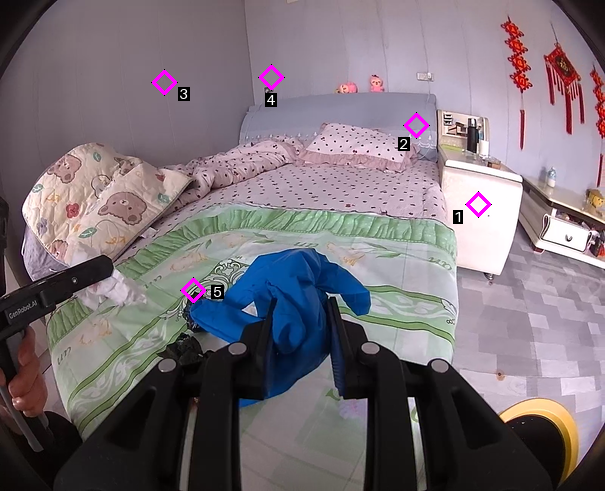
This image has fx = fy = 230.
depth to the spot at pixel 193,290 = 512 mm
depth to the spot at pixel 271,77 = 2158 mm
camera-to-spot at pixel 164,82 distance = 1397 mm
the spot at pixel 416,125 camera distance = 1500 mm
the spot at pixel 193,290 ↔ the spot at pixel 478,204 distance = 1211 mm
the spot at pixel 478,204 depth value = 879 mm
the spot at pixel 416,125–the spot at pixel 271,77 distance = 1740 mm
